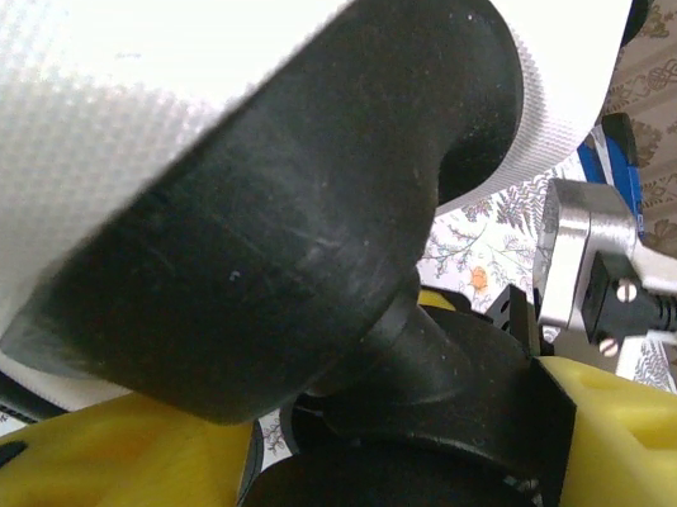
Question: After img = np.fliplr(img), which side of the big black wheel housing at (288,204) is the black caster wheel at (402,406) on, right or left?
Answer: left

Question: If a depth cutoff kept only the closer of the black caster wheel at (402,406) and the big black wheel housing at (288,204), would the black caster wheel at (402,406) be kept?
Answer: no

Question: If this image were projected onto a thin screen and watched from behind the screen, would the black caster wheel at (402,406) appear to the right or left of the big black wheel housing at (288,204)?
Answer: left

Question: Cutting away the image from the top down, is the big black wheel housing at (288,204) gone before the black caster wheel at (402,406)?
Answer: yes

